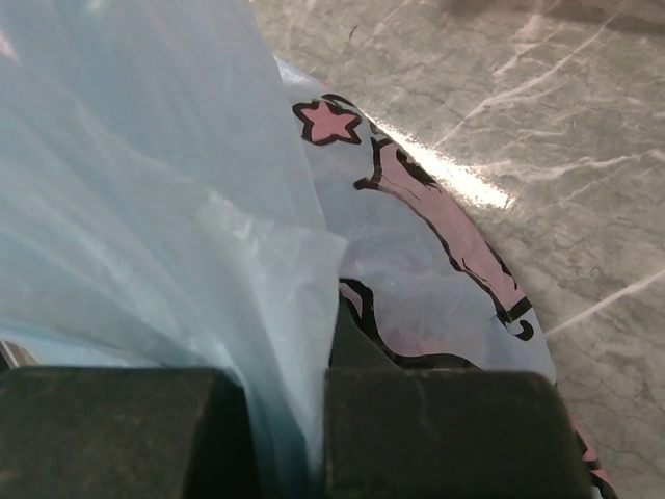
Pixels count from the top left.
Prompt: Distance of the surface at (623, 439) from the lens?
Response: 16.8 cm

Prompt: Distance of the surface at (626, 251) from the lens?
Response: 17.1 cm

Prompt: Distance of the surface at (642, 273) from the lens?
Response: 16.8 cm

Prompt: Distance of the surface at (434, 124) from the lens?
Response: 21.2 cm

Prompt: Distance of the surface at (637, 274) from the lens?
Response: 16.9 cm

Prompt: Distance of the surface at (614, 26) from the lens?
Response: 17.8 cm

